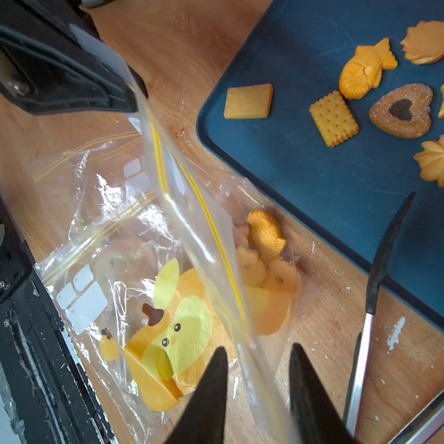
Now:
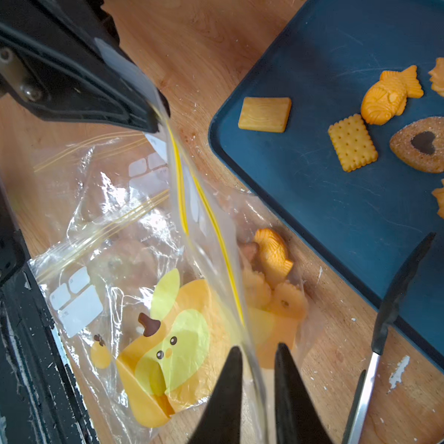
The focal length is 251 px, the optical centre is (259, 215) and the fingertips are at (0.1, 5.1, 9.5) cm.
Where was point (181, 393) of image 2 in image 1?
[188, 376]
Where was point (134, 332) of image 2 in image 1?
[139, 323]
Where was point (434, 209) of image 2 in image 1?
[416, 172]
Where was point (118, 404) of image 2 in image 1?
[129, 394]
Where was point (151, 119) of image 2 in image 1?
[129, 97]
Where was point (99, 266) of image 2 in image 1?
[101, 263]
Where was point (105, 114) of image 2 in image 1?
[88, 100]
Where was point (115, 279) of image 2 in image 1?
[117, 273]
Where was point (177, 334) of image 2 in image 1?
[180, 320]
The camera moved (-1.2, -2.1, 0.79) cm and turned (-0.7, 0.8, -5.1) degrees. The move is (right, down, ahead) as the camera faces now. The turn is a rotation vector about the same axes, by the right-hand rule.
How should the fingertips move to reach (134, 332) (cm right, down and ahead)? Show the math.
In image 1: (139, 323)
Lens distortion: small
With the camera's turn undone = (139, 323) rotated by (0.7, -0.8, 5.1) degrees = (126, 309)
Disparity in y = 309 - 332 = -23 px
Pixels from centre = 309 - 215 = 94 px
Depth = (focal length * move down - pixels from centre * move ahead) / disparity = (251 * (-2.1) - 94 * 0.79) / (-23) = (-527.1 - 74.26) / (-23) = -601.36 / (-23) = 26.1 cm
Right of the camera: about -12.9 cm
Down from the camera: about 11.3 cm
From the fingertips = (right, down, depth) - fingertips = (-12.9, 11.3, 26.1) - (0.1, 5.1, 9.5) = (-13.0, 6.2, 16.6) cm
Between the fingers? no
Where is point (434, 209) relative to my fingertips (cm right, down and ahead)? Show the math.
In image 1: (416, 172)
Lens distortion: small, but non-square pixels can throw off triangulation
Depth: about 22.2 cm
Right of the camera = (x - centre x) * depth / focal length = (434 - 259) * 22.2 / 251 = 15.5 cm
Down from the camera = (y - centre y) * depth / focal length = (209 - 215) * 22.2 / 251 = -0.5 cm
From the fingertips = (right, down, depth) - fingertips = (15.5, -0.5, 22.2) - (0.1, 5.1, 9.5) = (15.4, -5.6, 12.7) cm
Between the fingers? no
